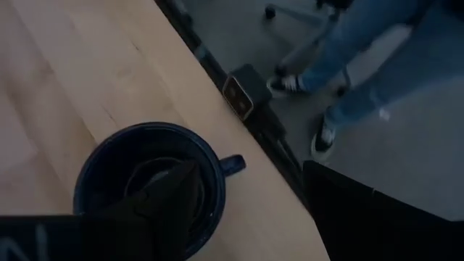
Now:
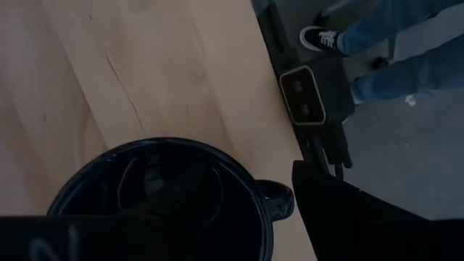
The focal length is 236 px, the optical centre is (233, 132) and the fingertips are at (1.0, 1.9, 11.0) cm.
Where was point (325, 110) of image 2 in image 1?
[250, 99]
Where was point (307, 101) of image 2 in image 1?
[241, 99]
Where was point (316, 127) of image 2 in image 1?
[253, 114]
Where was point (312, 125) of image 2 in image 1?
[250, 114]
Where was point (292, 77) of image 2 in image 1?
[228, 87]
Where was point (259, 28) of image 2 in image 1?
[202, 66]
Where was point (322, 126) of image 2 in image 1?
[255, 111]
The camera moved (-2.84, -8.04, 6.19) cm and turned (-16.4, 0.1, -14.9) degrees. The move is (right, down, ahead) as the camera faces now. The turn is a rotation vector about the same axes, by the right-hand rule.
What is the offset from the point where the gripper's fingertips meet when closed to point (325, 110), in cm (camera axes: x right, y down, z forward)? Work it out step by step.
Match in image 1: (250, 99)
Lens distortion: small
Corrected for the turn = (250, 99) rotated by (16.4, -0.1, 14.9) degrees = (269, 32)
Parallax in y = 32 − 110 = -78 px
Pixels from centre = 32 − 132 = -100 px
Depth = (focal length × move down − pixels from centre × move ahead) ÷ parallax = (236 × (-8.04) − (-100) × 6.19) ÷ (-78) = (-1897.44 − (-619)) ÷ (-78) = -1278.44 ÷ (-78) = 16.4 cm
Right of the camera = (x − centre x) × depth ÷ focal length = (325 − 233) × 16.4 ÷ 236 = 6.4 cm
Down from the camera = (y − centre y) × depth ÷ focal length = (110 − 132) × 16.4 ÷ 236 = -1.5 cm
Offset = (right, down, depth) − fingertips = (6.4, -1.5, 16.4) − (1.0, 1.9, 11.0) = (5.4, -3.4, 5.4) cm
Would closing now pinch that exact spot? no
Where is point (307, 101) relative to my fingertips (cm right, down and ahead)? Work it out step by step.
Match in image 1: (241, 99)
Lens distortion: small
Corrected for the turn = (241, 99) rotated by (16.4, -0.1, 14.9) degrees = (259, 30)
Parallax in y = 30 − 101 = -71 px
Pixels from centre = 30 − 132 = -102 px
Depth = (focal length × move down − pixels from centre × move ahead) ÷ parallax = (236 × (-8.04) − (-102) × 6.19) ÷ (-71) = (-1897.44 − (-631.38)) ÷ (-71) = -1266.06 ÷ (-71) = 17.8 cm
Right of the camera = (x − centre x) × depth ÷ focal length = (307 − 233) × 17.8 ÷ 236 = 5.6 cm
Down from the camera = (y − centre y) × depth ÷ focal length = (101 − 132) × 17.8 ÷ 236 = -2.3 cm
Offset = (right, down, depth) − fingertips = (5.6, -2.3, 17.8) − (1.0, 1.9, 11.0) = (4.6, -4.2, 6.8) cm
Would closing now pinch that exact spot? no
